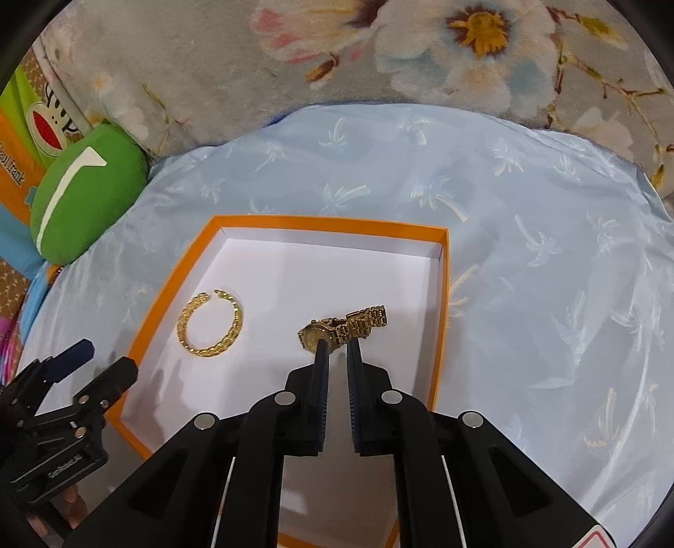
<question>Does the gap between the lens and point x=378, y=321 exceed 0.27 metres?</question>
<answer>no</answer>
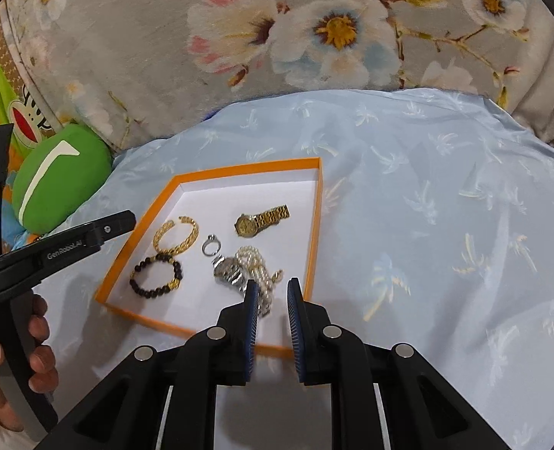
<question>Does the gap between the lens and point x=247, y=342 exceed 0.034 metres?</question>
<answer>yes</answer>
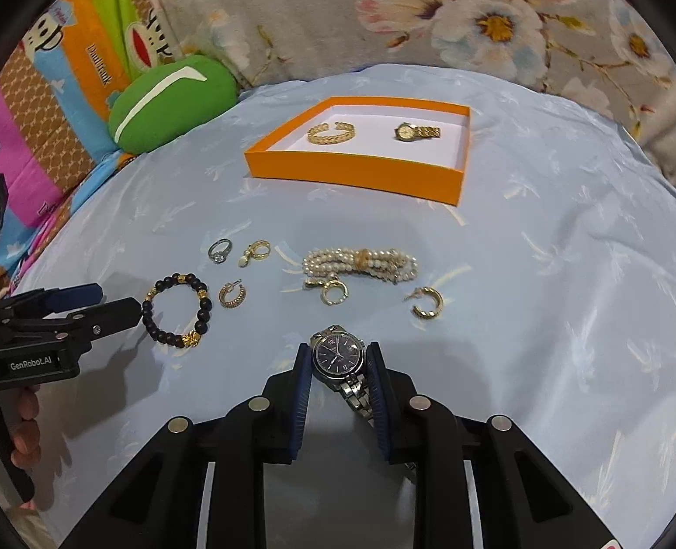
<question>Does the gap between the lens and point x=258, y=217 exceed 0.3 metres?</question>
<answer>no</answer>
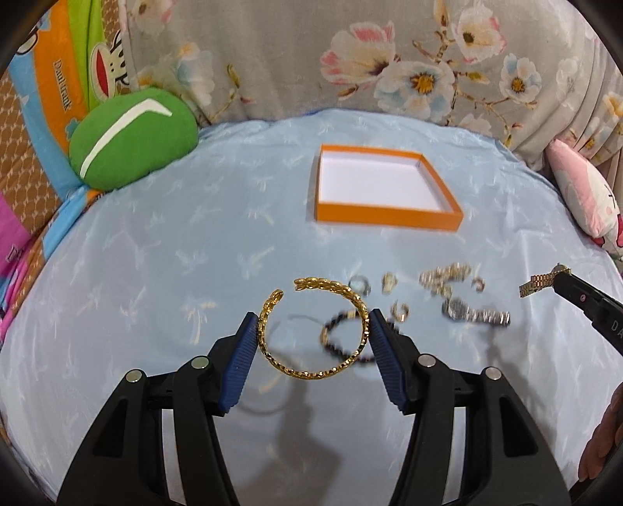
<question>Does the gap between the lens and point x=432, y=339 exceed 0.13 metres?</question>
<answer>yes</answer>
